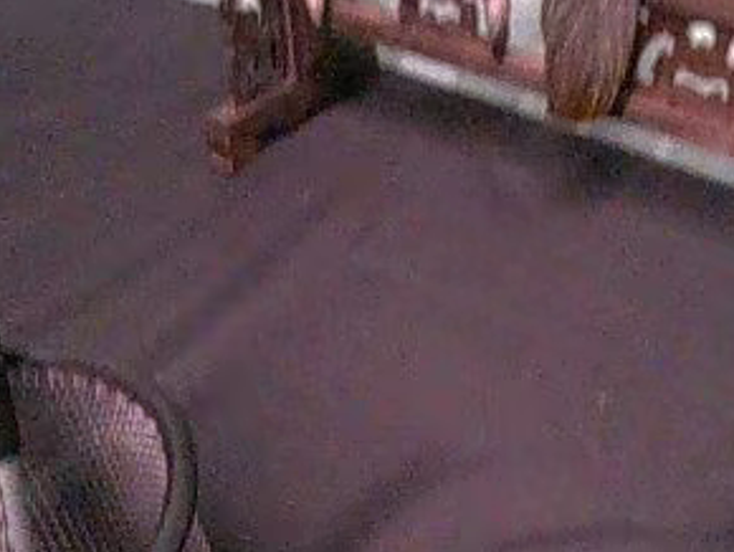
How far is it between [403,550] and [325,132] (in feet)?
0.730

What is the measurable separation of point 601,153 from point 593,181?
0.020 meters

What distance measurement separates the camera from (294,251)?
1.269 feet

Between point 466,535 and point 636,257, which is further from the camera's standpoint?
point 636,257

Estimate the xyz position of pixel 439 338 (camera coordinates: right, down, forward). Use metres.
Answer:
(0.025, 0.022, 0.343)

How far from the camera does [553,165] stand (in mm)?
416

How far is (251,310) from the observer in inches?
14.27

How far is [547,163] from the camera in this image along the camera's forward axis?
1.370 ft

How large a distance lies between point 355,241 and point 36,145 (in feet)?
0.547

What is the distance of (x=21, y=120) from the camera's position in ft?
1.564

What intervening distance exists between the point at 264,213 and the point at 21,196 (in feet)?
0.352

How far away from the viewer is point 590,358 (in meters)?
0.330

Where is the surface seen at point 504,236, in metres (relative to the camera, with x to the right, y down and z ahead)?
(0.053, -0.015, 0.384)

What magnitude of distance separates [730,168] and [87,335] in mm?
256

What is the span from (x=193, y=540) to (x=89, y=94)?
341mm

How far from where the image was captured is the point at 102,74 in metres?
0.503

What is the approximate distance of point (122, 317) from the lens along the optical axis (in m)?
0.364

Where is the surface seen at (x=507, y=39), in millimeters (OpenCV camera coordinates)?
(51, -85, 359)

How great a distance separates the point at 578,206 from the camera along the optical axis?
1.292 ft

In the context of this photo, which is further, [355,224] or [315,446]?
[355,224]

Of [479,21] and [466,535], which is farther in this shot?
[479,21]
